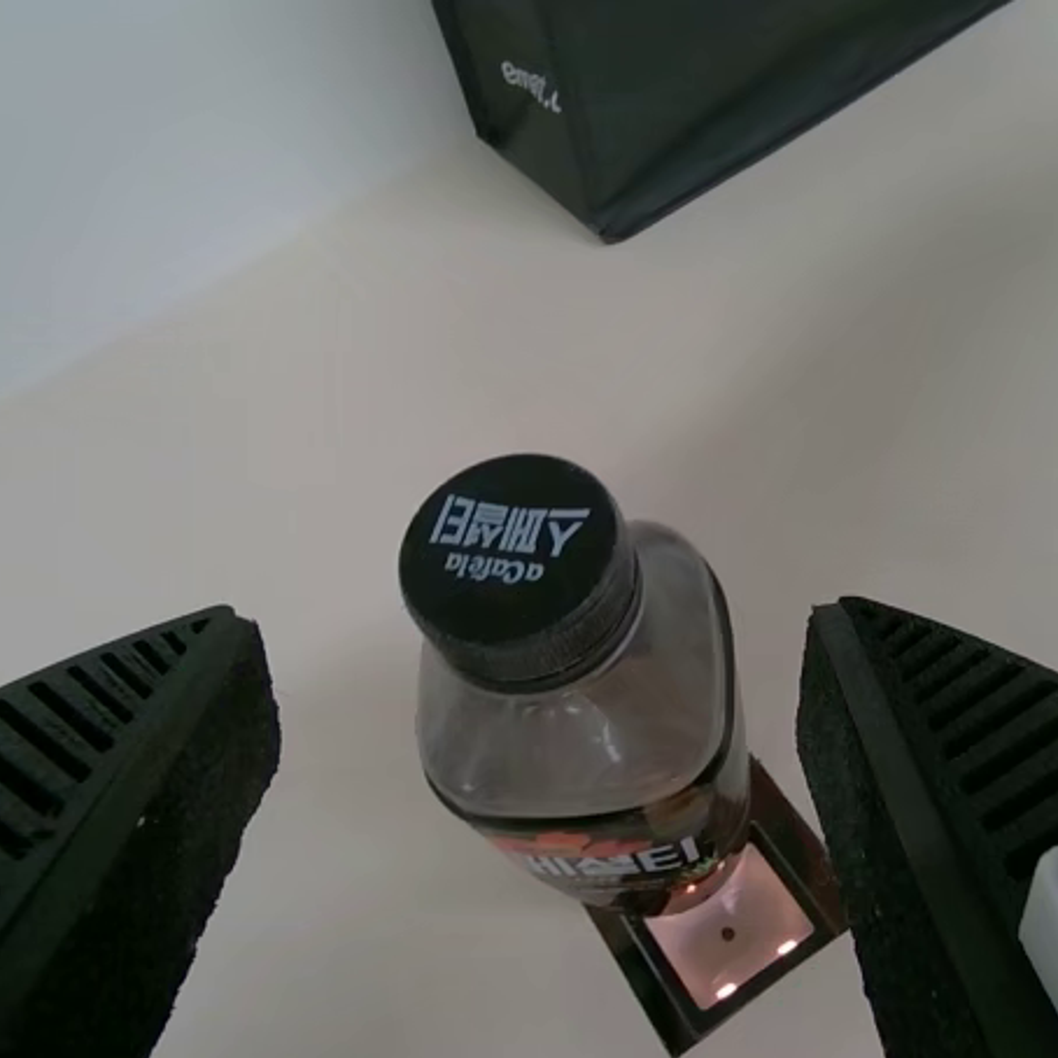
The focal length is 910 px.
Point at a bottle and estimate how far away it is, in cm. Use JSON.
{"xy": [579, 697], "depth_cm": 16.5}
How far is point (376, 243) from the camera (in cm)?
47.5
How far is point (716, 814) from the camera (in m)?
0.20
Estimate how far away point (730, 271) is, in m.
0.41
